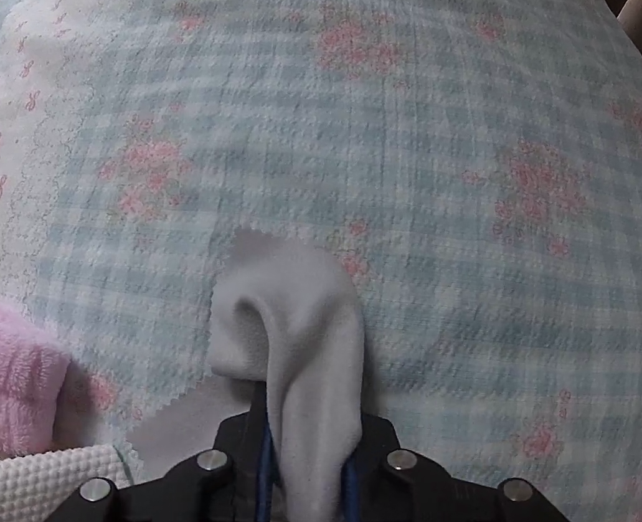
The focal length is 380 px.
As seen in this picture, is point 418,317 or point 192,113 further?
point 192,113

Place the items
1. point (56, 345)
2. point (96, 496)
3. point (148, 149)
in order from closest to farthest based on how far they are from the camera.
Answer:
point (96, 496) < point (56, 345) < point (148, 149)

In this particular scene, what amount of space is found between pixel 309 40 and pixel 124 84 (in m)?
0.101

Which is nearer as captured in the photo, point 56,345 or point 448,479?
point 448,479

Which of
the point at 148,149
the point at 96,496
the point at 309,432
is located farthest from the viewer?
the point at 148,149

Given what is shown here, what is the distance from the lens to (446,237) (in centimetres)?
13.8

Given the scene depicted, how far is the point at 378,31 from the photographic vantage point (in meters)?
0.170

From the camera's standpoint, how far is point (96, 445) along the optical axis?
0.123 m

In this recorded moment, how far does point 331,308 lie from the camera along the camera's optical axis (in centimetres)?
10.8

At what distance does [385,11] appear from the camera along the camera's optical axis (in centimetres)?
17.4

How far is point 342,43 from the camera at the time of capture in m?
0.169

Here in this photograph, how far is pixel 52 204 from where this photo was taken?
15.6 centimetres

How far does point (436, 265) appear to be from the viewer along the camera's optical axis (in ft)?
0.444

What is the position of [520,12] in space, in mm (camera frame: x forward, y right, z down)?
(175, 125, -156)

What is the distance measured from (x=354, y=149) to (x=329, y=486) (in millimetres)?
122

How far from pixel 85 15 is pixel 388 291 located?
28.3 cm

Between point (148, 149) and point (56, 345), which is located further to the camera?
point (148, 149)

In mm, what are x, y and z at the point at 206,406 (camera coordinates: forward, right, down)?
(126, -41, 52)

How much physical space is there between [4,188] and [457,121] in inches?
9.57

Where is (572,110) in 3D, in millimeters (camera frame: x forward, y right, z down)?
(154, 129, -79)

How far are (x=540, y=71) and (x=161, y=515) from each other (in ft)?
0.773

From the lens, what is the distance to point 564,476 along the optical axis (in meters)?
0.109

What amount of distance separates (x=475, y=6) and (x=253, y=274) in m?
0.201
